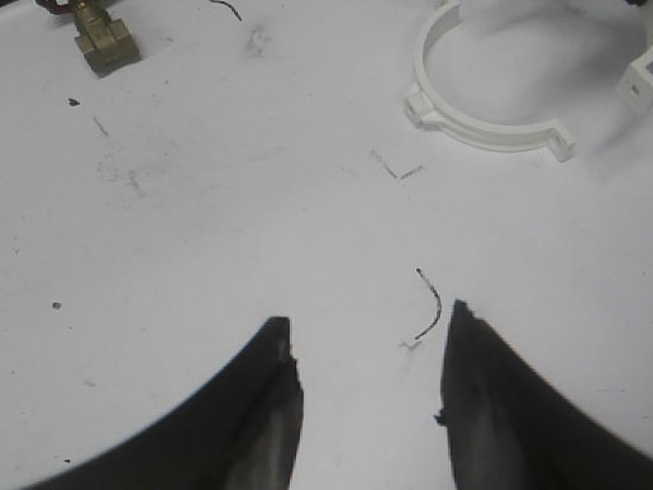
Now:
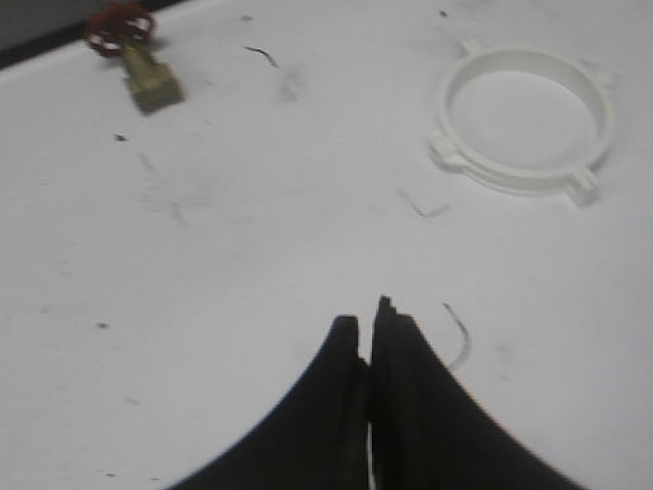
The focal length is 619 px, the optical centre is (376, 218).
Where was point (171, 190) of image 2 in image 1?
[129, 156]
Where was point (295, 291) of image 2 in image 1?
[261, 262]
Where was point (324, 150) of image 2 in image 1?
[292, 109]
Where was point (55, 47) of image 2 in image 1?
[3, 4]
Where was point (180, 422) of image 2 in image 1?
[140, 403]
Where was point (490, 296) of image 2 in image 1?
[468, 263]
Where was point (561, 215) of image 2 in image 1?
[544, 175]
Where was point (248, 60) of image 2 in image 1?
[210, 13]
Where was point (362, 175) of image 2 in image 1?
[333, 136]
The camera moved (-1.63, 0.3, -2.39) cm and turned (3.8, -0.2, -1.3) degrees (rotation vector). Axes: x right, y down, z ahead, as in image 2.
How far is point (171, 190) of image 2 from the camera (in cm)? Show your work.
In image 1: (129, 156)
Lens distortion: small
Corrected for the turn = (129, 156) rotated by (-3.8, 0.2, 1.3) degrees = (134, 192)
Disparity in x = 134 - 171 = -37 px
Pixels from centre = 134 - 376 = -242 px
Depth = (focal length * move right - pixels from centre * move ahead) / disparity = (619 * (-1.63) - (-242) * (-2.39)) / (-37) = (-1008.97 - 578.38) / (-37) = -1587.35 / (-37) = 42.9 cm
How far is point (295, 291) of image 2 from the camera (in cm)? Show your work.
In image 1: (261, 262)
Lens distortion: small
Corrected for the turn = (261, 262) rotated by (-3.8, 0.2, 1.3) degrees = (261, 301)
Disparity in x = 261 - 295 = -34 px
Pixels from centre = 261 - 376 = -115 px
Depth = (focal length * move right - pixels from centre * move ahead) / disparity = (619 * (-1.63) - (-115) * (-2.39)) / (-34) = (-1008.97 - 274.85) / (-34) = -1283.82 / (-34) = 37.8 cm
